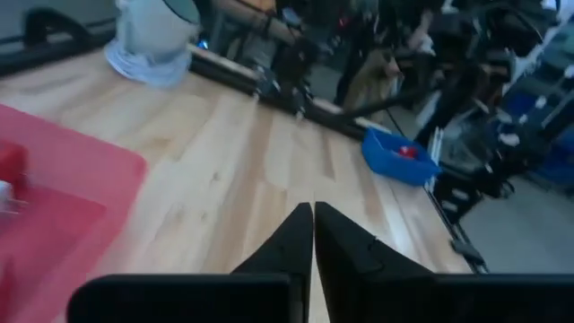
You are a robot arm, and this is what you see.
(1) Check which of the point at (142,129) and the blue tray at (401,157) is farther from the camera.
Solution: the blue tray at (401,157)
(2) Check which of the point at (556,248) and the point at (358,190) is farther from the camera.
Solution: the point at (556,248)
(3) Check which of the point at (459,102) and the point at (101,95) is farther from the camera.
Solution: the point at (459,102)
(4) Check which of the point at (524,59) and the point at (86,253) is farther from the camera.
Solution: the point at (524,59)
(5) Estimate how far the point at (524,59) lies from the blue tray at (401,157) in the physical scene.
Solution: approx. 9.8 inches
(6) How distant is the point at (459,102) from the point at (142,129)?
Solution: approx. 25.8 inches
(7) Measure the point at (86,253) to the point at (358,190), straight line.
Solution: approx. 16.4 inches
